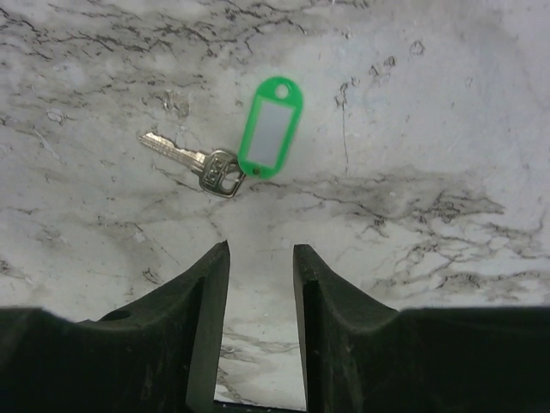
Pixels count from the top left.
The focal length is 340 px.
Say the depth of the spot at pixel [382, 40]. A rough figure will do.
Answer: approximately 14 cm
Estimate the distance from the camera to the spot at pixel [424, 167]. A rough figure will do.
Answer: approximately 17 cm
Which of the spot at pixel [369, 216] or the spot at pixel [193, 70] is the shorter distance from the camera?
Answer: the spot at pixel [193, 70]
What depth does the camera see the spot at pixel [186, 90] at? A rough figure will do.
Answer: approximately 15 cm
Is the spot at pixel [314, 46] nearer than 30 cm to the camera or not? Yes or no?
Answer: yes
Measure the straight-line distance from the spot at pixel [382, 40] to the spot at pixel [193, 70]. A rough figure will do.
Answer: approximately 8 cm
